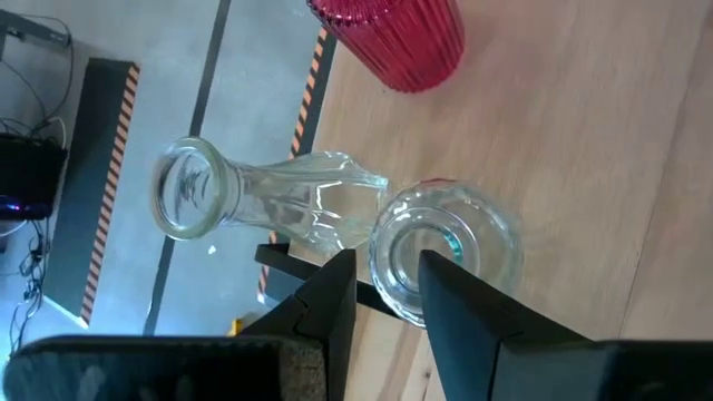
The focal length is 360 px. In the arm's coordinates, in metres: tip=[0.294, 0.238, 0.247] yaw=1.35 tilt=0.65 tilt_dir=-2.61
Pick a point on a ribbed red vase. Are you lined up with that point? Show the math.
Ribbed red vase: at (402, 33)
Going straight down, the gripper lands at: (465, 254)
Gap right in the image ≈ -0.012 m
Gap up in the image ≈ 0.102 m
Image right, in the arm's axes = (cos(yaw), sin(yaw)) = (cos(1.35), sin(1.35)) = (0.219, 0.976)
Image up, in the arm's axes = (-sin(yaw), cos(yaw)) = (-0.976, 0.219)
Move = gap right × image right + gap up × image up = -0.012 × (0.219, 0.976) + 0.102 × (-0.976, 0.219) = (-0.102, 0.011) m
New position = tip + move = (0.294, 0.238) + (-0.102, 0.011) = (0.192, 0.249) m
Distance to move = √((-0.102)² + 0.011²) = 0.103 m
Lined up (within 0.02 m)? 0.103 ≥ 0.02, so no
